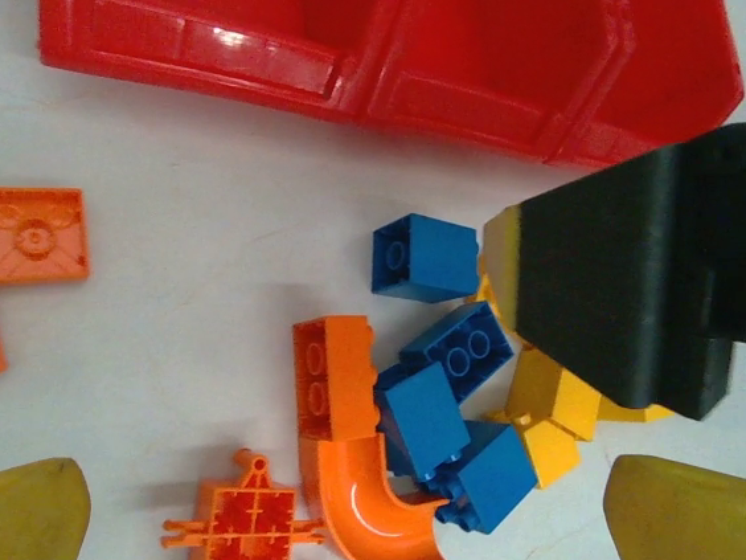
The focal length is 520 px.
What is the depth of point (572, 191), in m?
0.12
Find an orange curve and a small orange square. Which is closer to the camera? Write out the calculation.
Orange curve: at (381, 532), depth ~ 21.9 cm
Small orange square: at (32, 228), depth ~ 17.7 cm
Compare the depths: 17.7 < 21.9
Closer to the camera: small orange square
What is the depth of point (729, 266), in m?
0.11
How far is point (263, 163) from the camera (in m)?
0.23
